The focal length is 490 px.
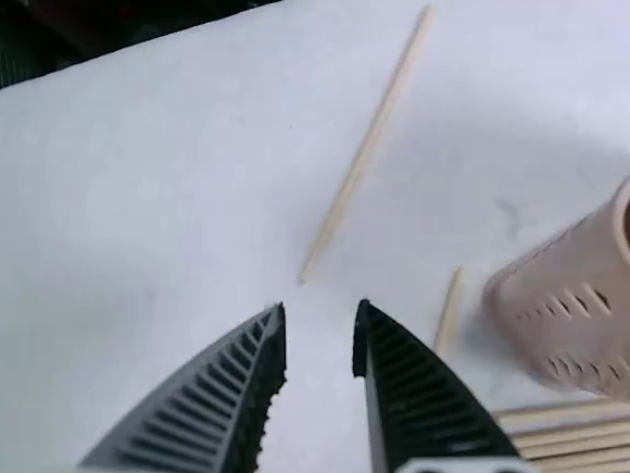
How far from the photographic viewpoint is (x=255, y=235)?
296 millimetres

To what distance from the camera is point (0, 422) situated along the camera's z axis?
0.953 feet

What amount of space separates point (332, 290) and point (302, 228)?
0.136 ft

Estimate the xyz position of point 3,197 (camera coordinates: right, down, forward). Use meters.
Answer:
(-0.204, -0.026, 0.323)

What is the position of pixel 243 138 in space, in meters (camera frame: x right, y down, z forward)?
(-0.045, -0.062, 0.311)

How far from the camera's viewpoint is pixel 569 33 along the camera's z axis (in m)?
0.301

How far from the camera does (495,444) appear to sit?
82mm

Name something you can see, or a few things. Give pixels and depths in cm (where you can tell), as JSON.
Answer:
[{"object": "basket", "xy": [588, 310]}, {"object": "loose chopstick", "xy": [365, 148], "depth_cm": 30.0}]

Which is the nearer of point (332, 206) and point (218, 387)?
point (218, 387)

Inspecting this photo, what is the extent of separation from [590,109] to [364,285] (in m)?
0.169

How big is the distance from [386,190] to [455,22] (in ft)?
0.393

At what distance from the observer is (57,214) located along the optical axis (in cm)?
31.5

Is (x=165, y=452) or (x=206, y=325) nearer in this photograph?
(x=165, y=452)

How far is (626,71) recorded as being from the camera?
0.292 m

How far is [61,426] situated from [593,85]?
1.215 feet

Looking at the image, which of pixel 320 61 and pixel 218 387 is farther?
pixel 320 61

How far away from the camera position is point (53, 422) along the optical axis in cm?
28.6

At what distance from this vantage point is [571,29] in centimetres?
30.2
